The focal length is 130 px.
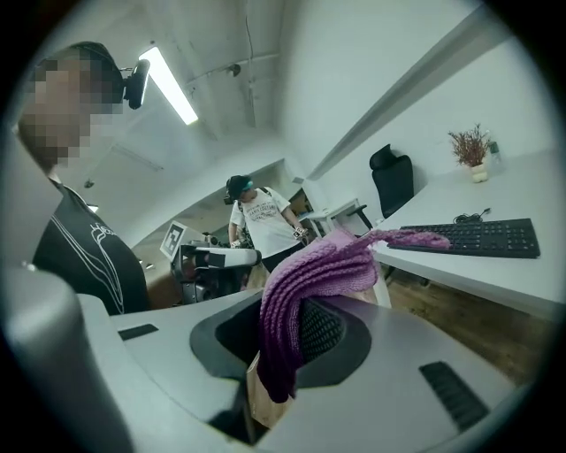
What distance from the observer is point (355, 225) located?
2.13m

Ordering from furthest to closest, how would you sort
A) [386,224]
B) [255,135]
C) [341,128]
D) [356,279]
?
[255,135], [341,128], [386,224], [356,279]

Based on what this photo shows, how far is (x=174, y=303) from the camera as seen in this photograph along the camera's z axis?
0.21m

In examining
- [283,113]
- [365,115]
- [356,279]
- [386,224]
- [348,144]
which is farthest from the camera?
[283,113]

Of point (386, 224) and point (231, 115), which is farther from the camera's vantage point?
point (231, 115)

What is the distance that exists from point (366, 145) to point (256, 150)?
7.377 feet

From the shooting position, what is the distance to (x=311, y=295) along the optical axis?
7.9 cm

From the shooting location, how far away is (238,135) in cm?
259.4

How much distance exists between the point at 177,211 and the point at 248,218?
2459 mm

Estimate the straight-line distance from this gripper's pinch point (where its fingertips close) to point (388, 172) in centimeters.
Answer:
145.1

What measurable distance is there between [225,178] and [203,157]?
29.46 inches

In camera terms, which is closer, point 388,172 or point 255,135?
point 388,172

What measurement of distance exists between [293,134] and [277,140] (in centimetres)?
63.9

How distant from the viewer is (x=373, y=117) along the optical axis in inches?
35.35

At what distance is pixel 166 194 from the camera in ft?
7.97

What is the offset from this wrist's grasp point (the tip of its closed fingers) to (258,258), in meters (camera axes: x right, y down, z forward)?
(-0.030, -0.001, 0.093)

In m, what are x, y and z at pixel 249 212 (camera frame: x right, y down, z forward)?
(-0.286, -0.108, 1.140)

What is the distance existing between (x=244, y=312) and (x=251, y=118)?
3.37 m

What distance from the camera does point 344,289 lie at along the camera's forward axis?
80mm

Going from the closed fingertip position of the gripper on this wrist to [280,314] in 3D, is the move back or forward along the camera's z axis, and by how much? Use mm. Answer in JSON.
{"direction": "back", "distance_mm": 32}

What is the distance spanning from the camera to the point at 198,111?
5.388ft

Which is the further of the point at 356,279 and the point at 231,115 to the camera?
the point at 231,115

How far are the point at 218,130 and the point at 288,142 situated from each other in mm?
1528

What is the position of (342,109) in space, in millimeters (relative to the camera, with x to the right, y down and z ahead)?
(606, -1171, 1029)

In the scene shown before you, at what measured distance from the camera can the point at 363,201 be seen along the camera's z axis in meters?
1.66

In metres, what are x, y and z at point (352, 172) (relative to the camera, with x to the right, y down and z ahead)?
(0.935, -0.712, 1.602)

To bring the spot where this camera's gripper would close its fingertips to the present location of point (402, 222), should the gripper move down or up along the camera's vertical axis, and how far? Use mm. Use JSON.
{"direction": "up", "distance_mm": 65}
